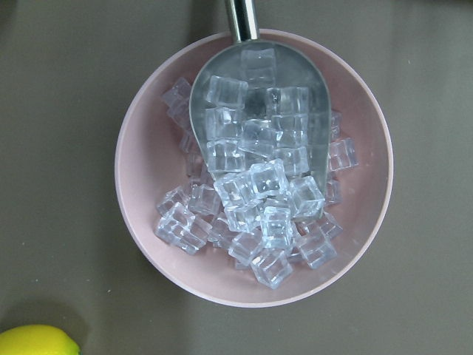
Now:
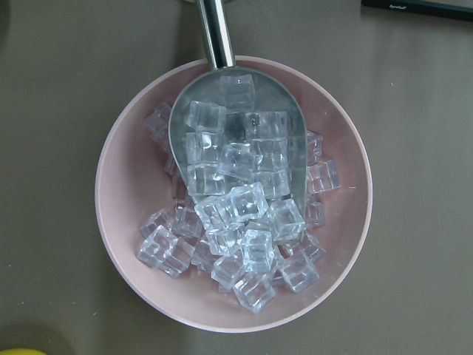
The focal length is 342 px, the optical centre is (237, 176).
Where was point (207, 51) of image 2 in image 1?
[231, 23]
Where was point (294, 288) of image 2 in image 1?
[311, 264]
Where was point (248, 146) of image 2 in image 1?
[268, 122]
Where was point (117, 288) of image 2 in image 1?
[132, 266]
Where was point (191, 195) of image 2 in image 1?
[210, 172]
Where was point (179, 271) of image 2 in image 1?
[196, 247]
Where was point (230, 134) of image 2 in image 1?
[250, 111]
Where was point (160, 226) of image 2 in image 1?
[178, 203]
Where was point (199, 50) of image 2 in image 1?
[213, 27]
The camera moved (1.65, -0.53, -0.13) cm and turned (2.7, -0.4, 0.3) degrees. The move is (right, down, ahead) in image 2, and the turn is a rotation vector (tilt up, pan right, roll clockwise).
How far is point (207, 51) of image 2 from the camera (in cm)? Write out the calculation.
Match in image 1: (231, 23)
Lens distortion: small
Corrected for the turn = (231, 23) rotated by (-2.7, 0.4, -0.3) degrees = (233, 42)
Shift in x = 233 - 207 = 26 px
Pixels from centre = 233 - 237 = -4 px
Depth = (focal length × move right - pixels from centre × move ahead) / shift = (342 × 1.65 - (-4) × (-0.13)) / 26 = (564.3 - 0.52) / 26 = 563.78 / 26 = 21.7 cm
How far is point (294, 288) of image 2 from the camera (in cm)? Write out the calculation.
Match in image 1: (311, 264)
Lens distortion: small
Corrected for the turn = (311, 264) rotated by (-2.7, 0.4, -0.3) degrees = (315, 281)
Shift in x = 315 - 294 = 21 px
Pixels from centre = 315 - 237 = 78 px
Depth = (focal length × move right - pixels from centre × move ahead) / shift = (342 × 1.65 - 78 × (-0.13)) / 21 = (564.3 - (-10.14)) / 21 = 574.44 / 21 = 27.4 cm
